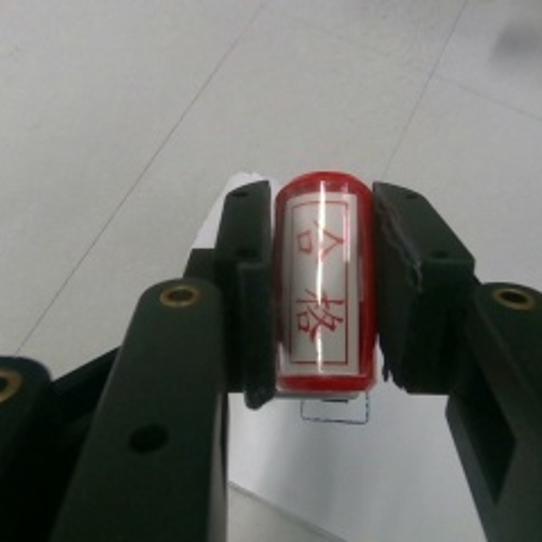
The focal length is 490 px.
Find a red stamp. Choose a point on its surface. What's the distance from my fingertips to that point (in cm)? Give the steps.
Where the fingertips would meet: pixel (308, 249), depth ~ 10.8 cm
Red stamp: pixel (324, 296), depth ~ 10.2 cm
Ahead = object depth - fingertip depth = 10.2 - 10.8 = -0.6 cm
Right of the fingertips ~ 0.3 cm
Down from the fingertips ~ 1.0 cm
Total distance = sqrt(ahead**2 + right**2 + down**2) = sqrt((-0.6)**2 + 0.3**2 + 1.0**2) = 1.2 cm
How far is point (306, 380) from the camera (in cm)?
10.0
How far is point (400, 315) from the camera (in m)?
0.090
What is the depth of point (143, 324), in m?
0.073
